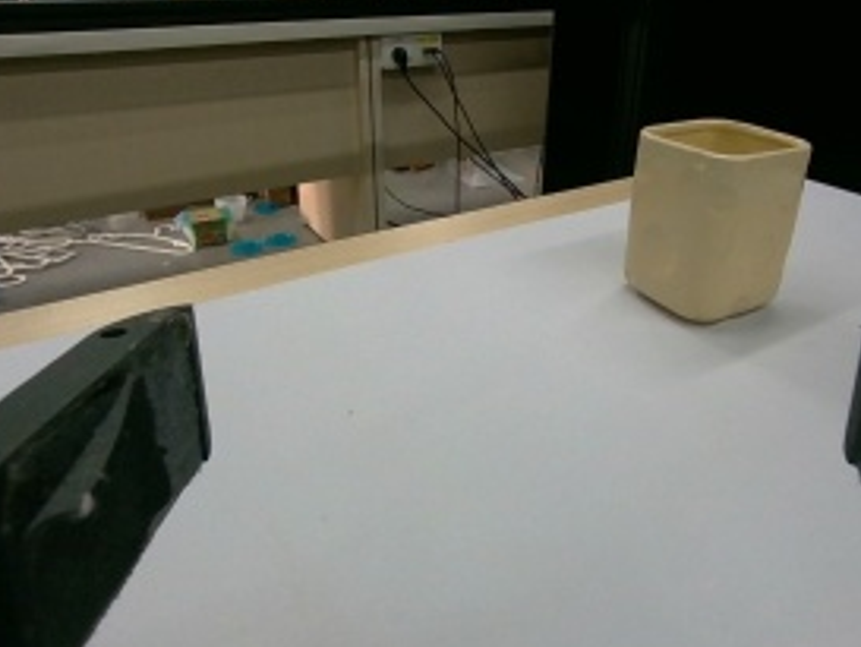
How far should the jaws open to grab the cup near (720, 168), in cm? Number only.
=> 9.6
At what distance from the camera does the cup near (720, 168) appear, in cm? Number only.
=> 38.3
